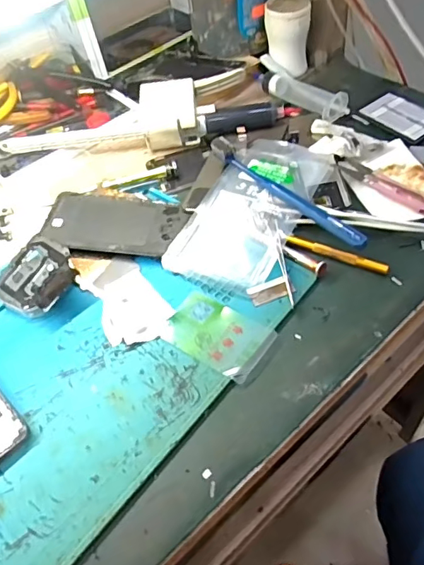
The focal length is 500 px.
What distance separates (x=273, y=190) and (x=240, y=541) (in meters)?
0.325

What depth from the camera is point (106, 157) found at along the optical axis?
576mm

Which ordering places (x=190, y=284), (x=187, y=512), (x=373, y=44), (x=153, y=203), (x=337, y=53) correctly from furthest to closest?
(x=337, y=53) > (x=373, y=44) > (x=153, y=203) > (x=190, y=284) > (x=187, y=512)

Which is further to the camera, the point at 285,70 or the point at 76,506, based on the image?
the point at 285,70

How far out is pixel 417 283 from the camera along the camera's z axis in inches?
16.29

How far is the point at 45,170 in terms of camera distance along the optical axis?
0.563m

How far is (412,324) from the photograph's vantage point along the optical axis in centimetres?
40.2

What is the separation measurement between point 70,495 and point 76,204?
27.8cm

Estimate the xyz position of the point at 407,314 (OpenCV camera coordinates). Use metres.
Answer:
(0.158, 0.026, 0.394)

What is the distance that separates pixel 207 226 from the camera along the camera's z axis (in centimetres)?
46.5

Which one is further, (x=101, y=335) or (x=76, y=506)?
(x=101, y=335)

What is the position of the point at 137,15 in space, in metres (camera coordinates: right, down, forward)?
(-0.111, -0.399, 0.750)

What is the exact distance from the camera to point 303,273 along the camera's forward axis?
0.427m

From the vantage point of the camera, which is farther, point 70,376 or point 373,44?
point 373,44

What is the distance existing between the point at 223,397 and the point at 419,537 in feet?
1.048

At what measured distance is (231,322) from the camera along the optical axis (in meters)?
0.409

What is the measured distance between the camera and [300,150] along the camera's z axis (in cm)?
51.8

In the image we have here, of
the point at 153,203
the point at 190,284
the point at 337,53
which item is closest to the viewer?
the point at 190,284

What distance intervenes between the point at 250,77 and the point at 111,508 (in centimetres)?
51.7

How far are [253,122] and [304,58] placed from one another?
152mm

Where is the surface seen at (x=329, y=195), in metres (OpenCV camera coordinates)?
(0.112, -0.083, 0.471)

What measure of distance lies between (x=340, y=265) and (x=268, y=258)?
64 millimetres

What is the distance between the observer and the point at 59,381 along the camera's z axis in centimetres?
39.6
